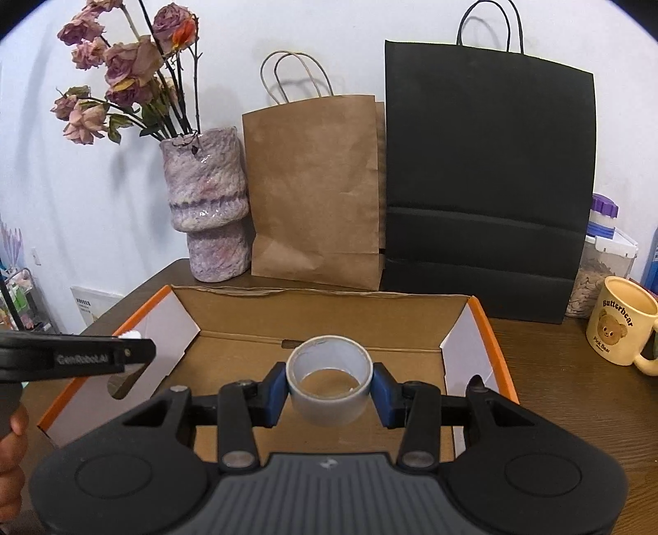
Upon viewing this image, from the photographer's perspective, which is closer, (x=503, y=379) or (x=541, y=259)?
(x=503, y=379)

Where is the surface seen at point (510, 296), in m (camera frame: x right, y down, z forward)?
(0.224, -0.001, 0.333)

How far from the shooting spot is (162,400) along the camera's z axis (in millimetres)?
77

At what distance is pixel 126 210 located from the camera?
613 millimetres

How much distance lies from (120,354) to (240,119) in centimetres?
44.5

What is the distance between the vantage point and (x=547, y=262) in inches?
11.73

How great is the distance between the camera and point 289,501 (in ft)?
0.14

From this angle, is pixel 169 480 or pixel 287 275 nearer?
pixel 169 480

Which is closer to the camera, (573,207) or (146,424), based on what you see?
(146,424)

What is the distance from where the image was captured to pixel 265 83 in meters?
0.39

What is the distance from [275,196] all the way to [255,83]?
20.2 cm

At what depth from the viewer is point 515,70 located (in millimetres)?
211

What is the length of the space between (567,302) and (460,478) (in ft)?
1.26

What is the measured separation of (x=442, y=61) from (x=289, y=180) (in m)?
0.26

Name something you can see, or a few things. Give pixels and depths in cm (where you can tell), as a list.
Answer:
- grey tape roll (329, 408): 12.0 cm
- lidded container (601, 264)
- yellow bear mug (621, 325)

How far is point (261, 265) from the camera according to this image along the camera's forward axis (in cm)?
47.9

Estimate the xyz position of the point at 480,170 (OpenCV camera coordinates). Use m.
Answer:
(0.162, -0.137, 0.282)

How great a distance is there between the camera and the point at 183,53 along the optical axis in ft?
1.18
